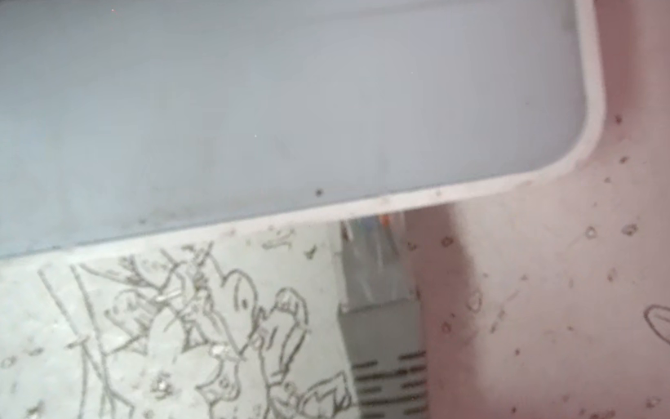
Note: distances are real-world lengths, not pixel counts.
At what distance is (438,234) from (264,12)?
0.048m

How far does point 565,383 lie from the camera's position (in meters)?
0.102

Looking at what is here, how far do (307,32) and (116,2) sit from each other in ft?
0.085

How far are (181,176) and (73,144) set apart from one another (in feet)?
0.050

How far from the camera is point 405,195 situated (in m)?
0.077

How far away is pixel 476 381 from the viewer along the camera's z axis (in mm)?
103

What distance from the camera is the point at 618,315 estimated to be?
0.100 m

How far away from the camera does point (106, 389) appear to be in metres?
0.106

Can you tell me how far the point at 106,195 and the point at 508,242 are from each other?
6.6 centimetres

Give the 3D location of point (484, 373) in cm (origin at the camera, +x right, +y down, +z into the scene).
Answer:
(2.8, 2.8, 10.2)

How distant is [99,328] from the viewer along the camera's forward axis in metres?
0.105

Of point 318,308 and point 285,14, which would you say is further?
point 318,308

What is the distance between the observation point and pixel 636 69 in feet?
0.308

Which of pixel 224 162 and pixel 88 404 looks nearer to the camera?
pixel 224 162

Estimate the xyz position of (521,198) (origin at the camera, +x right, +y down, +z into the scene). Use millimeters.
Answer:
(35, -2, 98)

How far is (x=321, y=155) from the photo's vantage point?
0.078 metres

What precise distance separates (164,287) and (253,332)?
1.7 cm

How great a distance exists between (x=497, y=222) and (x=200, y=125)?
5.4cm

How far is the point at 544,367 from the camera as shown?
0.333 feet

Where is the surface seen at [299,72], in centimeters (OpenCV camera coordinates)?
(-0.4, -1.8, 7.6)
